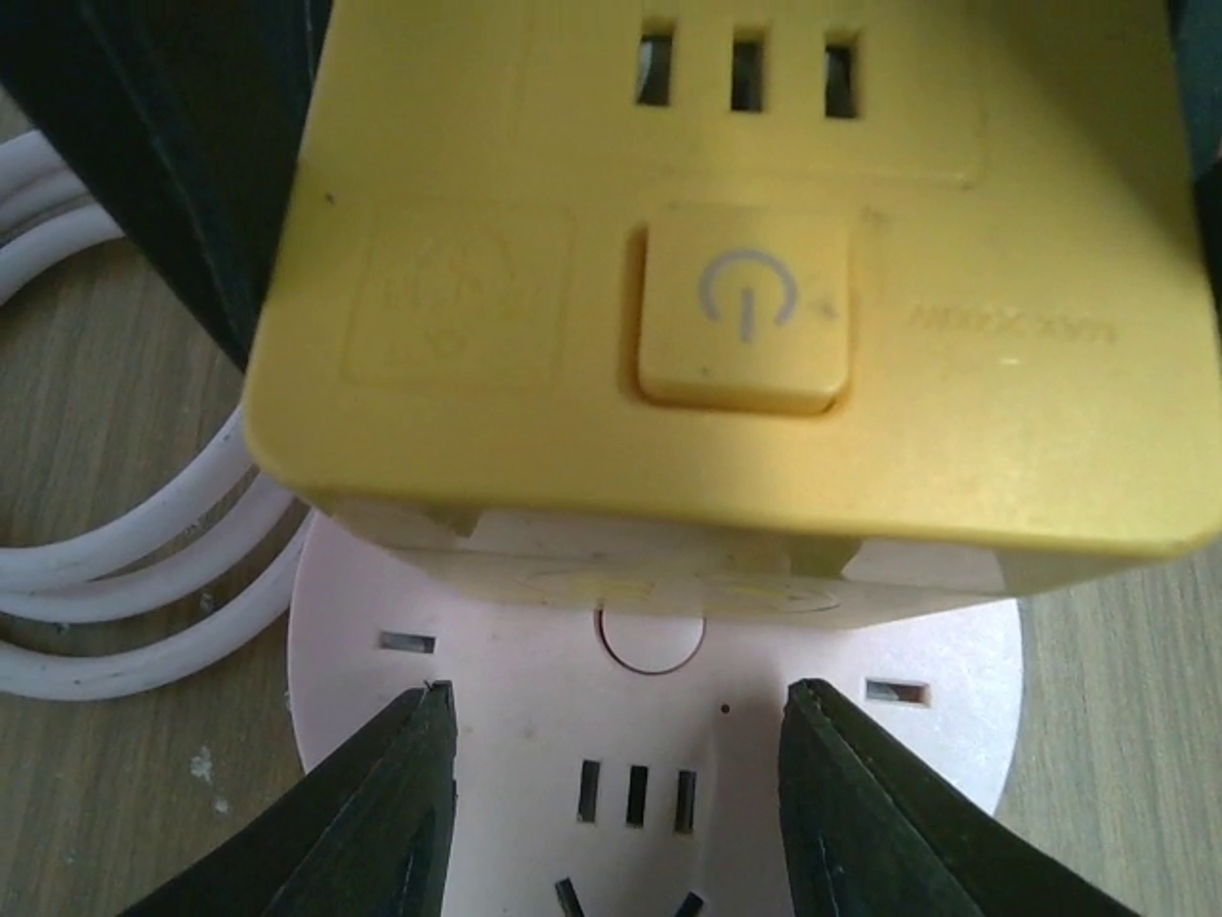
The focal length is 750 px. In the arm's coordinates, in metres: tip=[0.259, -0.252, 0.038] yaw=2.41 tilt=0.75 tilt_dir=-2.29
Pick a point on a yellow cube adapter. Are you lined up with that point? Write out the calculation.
Yellow cube adapter: pixel (804, 348)
Spot straight below the gripper: (614, 733)
Error right in the image ≈ 0.013 m
Error up in the image ≈ 0.023 m
Image right, in the arm's axes = (cos(yaw), sin(yaw)) = (cos(2.41), sin(2.41)) = (-0.744, 0.668)
Image up, in the arm's axes = (-sin(yaw), cos(yaw)) = (-0.668, -0.744)
Move = error right × image right + error up × image up = 0.013 × (-0.744, 0.668) + 0.023 × (-0.668, -0.744) = (-0.025, -0.008) m
Target = tip + move = (0.259, -0.252) + (-0.025, -0.008) = (0.234, -0.260) m
Length of the move = √((-0.025)² + (-0.008)²) = 0.026 m
Lined up (within 0.02 m)? 0.026 ≥ 0.02, so no
